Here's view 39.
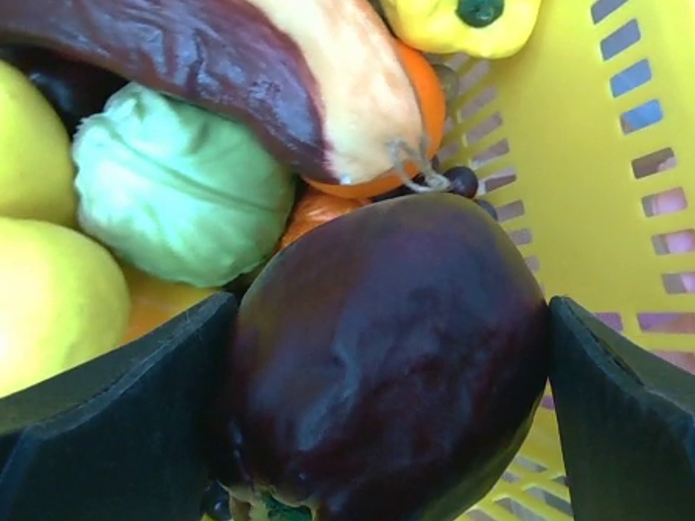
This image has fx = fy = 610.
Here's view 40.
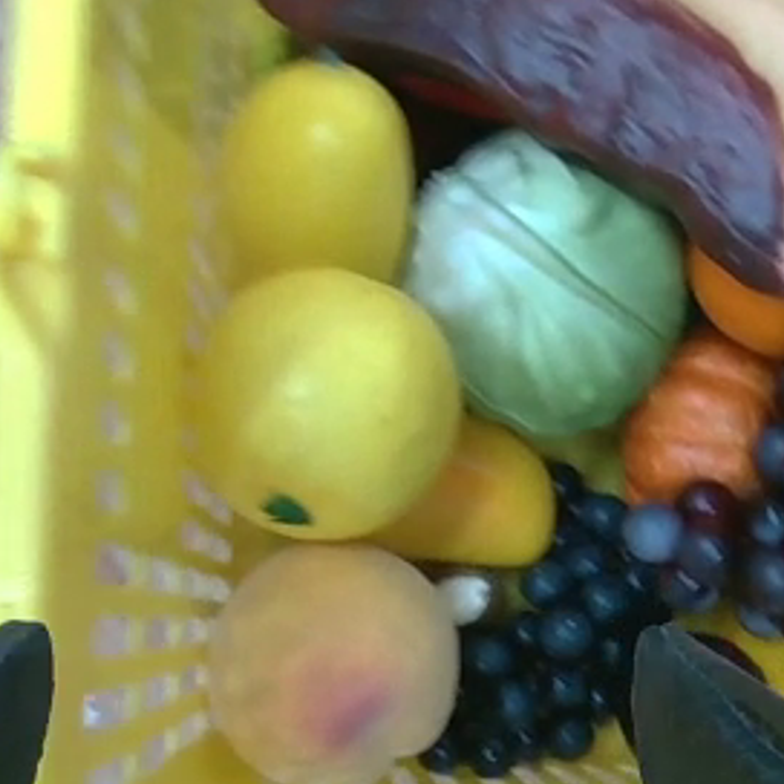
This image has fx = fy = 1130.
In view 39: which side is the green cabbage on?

left

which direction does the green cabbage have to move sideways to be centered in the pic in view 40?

left

